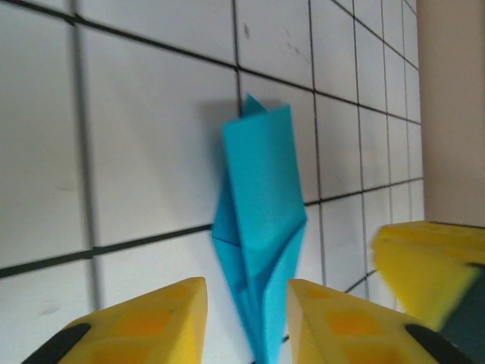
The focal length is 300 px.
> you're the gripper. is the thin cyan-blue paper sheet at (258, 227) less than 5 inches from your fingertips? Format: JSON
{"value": true}
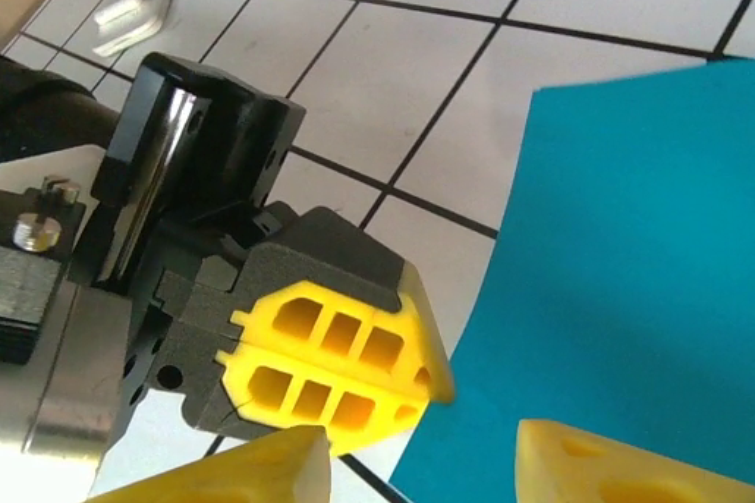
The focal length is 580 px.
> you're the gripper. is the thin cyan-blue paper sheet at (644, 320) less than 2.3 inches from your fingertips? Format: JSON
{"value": false}
